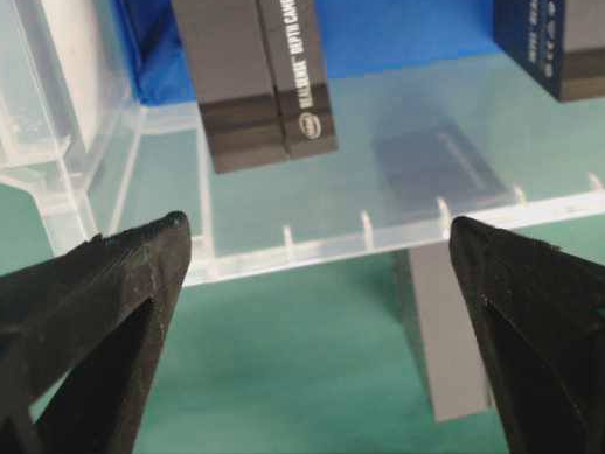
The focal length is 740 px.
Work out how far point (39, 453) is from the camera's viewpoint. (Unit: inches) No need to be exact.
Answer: About 4 in.
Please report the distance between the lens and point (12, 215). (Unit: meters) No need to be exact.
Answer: About 0.43 m.
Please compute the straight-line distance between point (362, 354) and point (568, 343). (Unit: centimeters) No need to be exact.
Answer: About 42 cm.
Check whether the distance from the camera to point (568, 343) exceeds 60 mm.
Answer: Yep.
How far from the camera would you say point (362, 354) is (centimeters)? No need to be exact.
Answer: About 52 cm.
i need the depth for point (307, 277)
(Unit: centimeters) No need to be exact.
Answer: About 48 cm.
